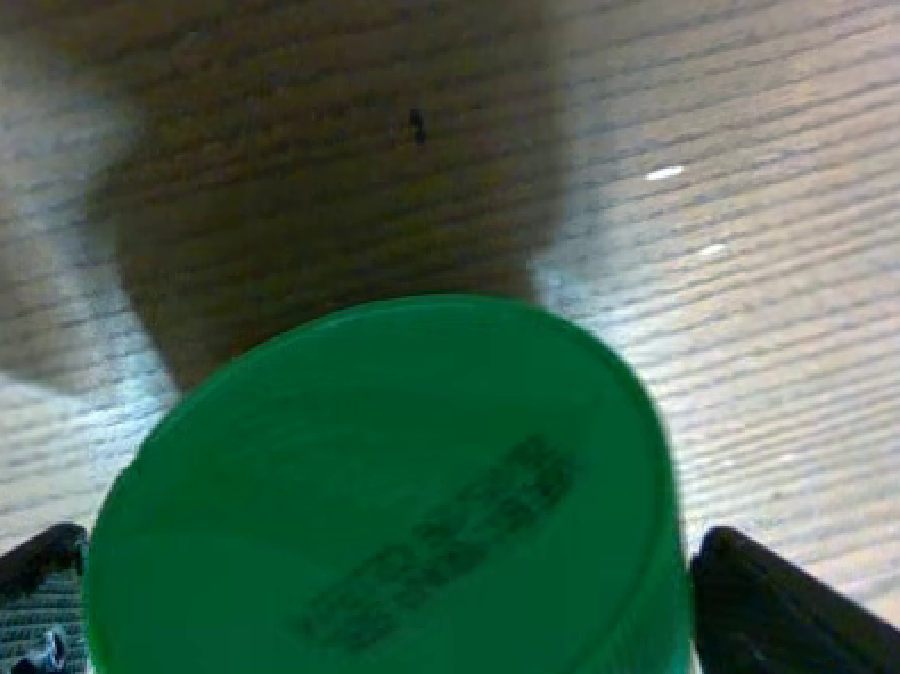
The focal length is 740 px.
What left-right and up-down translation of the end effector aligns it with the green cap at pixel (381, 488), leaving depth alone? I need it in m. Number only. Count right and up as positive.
(0.000, 0.018)
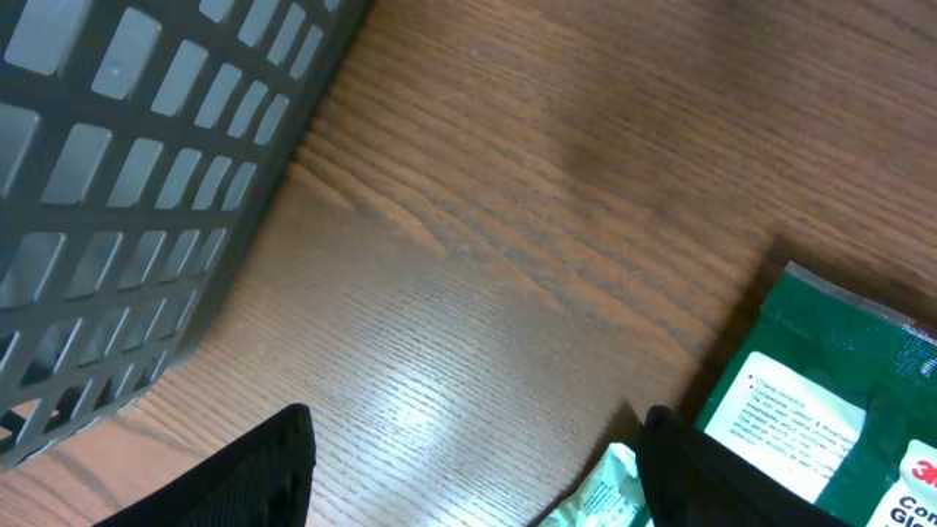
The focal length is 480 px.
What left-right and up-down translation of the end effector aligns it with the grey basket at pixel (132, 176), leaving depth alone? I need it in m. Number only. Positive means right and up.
(-0.117, 0.028)
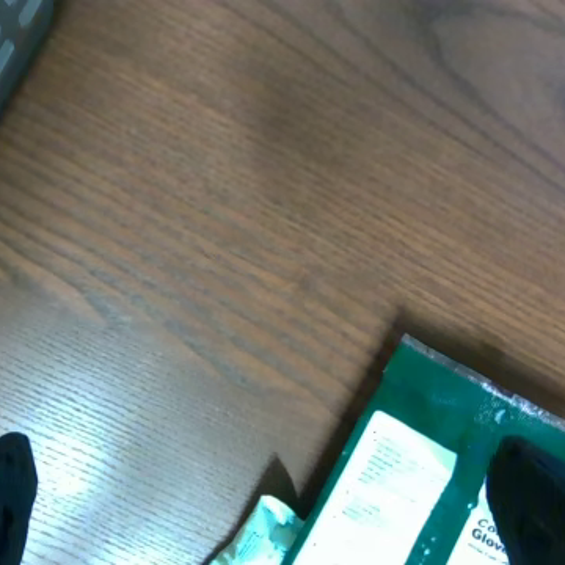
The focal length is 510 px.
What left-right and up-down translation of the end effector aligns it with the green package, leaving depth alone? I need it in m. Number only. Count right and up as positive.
(0.093, -0.142)
